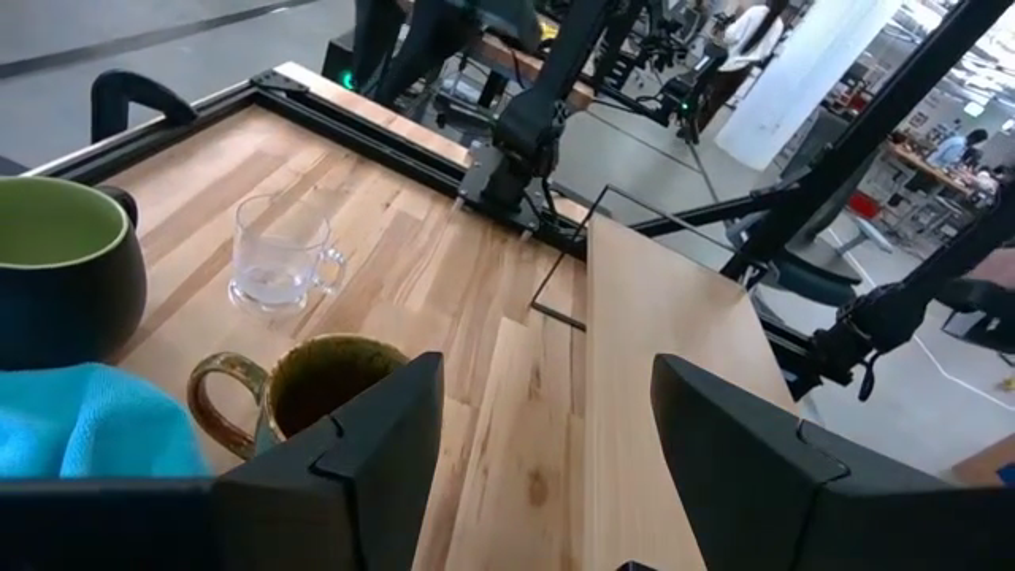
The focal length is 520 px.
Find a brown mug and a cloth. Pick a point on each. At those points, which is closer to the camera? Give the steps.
Brown mug: at (333, 365), depth ≈ 33.0 cm
Cloth: at (92, 425), depth ≈ 28.7 cm
Comparison: 28.7 < 33.0
Closer to the camera: cloth
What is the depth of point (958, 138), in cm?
408.8
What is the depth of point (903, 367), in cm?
316.0
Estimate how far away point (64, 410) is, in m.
0.303
